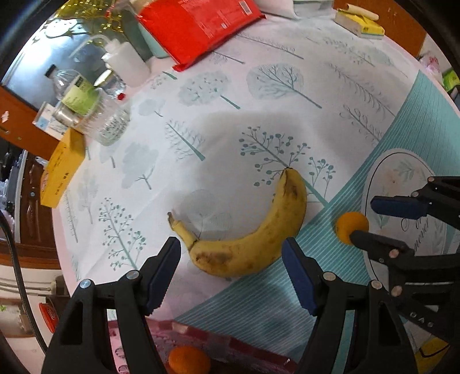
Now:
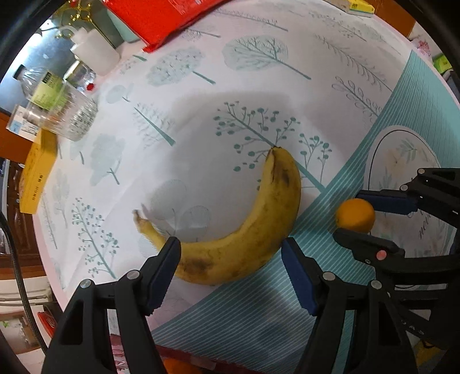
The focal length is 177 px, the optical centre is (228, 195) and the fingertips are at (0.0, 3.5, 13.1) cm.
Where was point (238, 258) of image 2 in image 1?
[253, 253]
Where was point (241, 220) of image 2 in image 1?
[258, 224]
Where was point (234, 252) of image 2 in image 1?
[250, 248]
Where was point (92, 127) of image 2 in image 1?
[124, 135]
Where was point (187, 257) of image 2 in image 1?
[211, 251]
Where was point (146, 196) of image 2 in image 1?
[176, 202]
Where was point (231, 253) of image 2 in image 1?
[248, 248]
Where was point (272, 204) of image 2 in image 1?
[283, 212]
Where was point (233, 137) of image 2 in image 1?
[254, 157]
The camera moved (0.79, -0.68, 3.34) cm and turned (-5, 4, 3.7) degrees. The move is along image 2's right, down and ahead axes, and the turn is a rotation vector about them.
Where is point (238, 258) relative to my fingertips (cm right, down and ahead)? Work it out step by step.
Match in image 1: (253, 253)
Lens distortion: small
Corrected for the turn = (253, 253) rotated by (5, -4, -3.7) degrees = (243, 235)
Parallax in y = 235 - 258 = -23 px
Pixels from centre = 235 - 195 = 40 px
Depth = (focal length * move down - pixels from centre * move ahead) / parallax = (177 * (-0.68) - 40 * 3.34) / (-23) = (-120.36 - 133.6) / (-23) = -253.96 / (-23) = 11.0 cm
Right of the camera ≈ 0.6 cm
Down from the camera ≈ 4.1 cm
Offset = (right, down, depth) - fingertips = (0.6, 4.1, 11.0) - (0.0, 3.5, 13.1) = (0.6, 0.6, -2.1) cm
Would the fingertips close on that exact spot? yes
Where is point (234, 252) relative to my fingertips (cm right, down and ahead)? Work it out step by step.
Match in image 1: (250, 248)
Lens distortion: small
Corrected for the turn = (250, 248) rotated by (5, -4, -3.7) degrees = (240, 230)
Parallax in y = 230 - 252 = -22 px
Pixels from centre = 230 - 195 = 35 px
Depth = (focal length * move down - pixels from centre * move ahead) / parallax = (177 * (-0.68) - 35 * 3.34) / (-22) = (-120.36 - 116.9) / (-22) = -237.26 / (-22) = 10.8 cm
Right of the camera = (x - centre x) * depth / focal length = (234 - 228) * 10.8 / 177 = 0.4 cm
Down from the camera = (y - centre y) * depth / focal length = (252 - 195) * 10.8 / 177 = 3.5 cm
Offset = (right, down, depth) - fingertips = (0.4, 3.5, 10.8) - (0.0, 3.5, 13.1) = (0.4, 0.0, -2.3) cm
Would the fingertips close on that exact spot? yes
